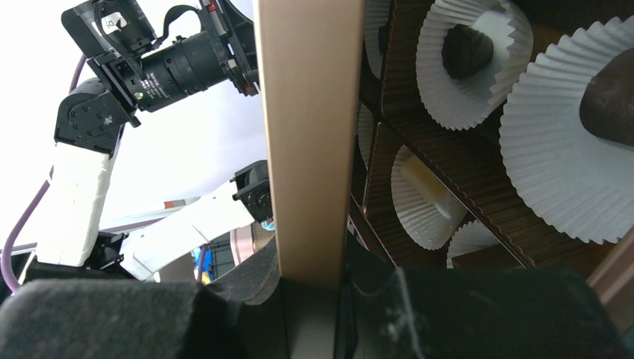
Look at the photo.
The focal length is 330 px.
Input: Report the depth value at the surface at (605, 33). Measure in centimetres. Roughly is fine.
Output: It's roughly 12 cm from the lens.
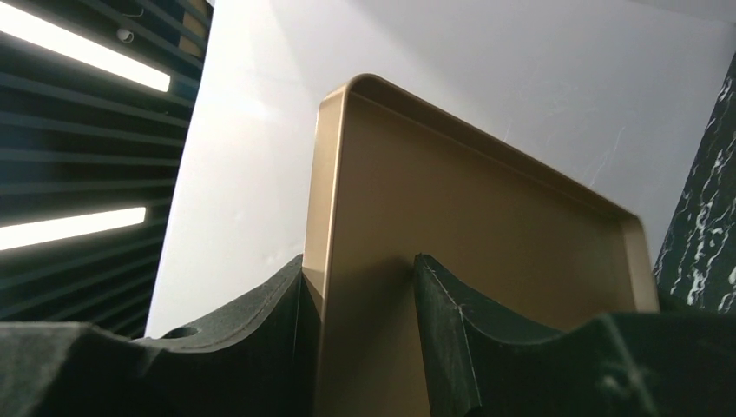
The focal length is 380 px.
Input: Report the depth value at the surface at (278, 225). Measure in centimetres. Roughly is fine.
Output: It's roughly 77 cm from the lens.
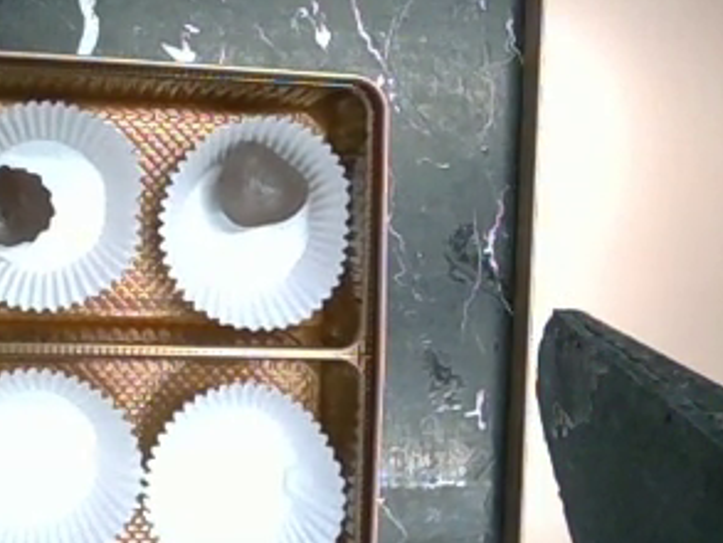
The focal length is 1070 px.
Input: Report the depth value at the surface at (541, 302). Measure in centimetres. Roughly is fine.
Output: It's roughly 45 cm from the lens.
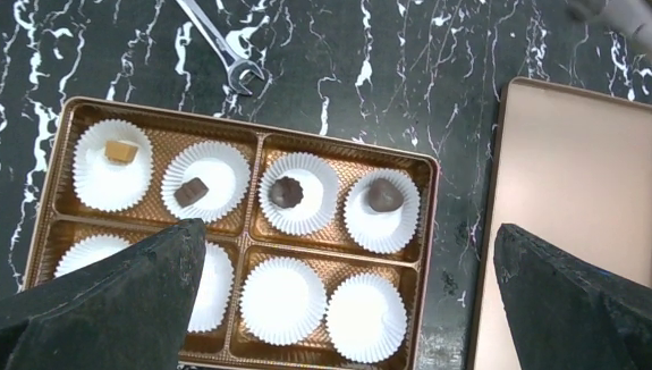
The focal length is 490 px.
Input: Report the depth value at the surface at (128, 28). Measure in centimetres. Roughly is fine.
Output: It's roughly 47 cm from the lens.
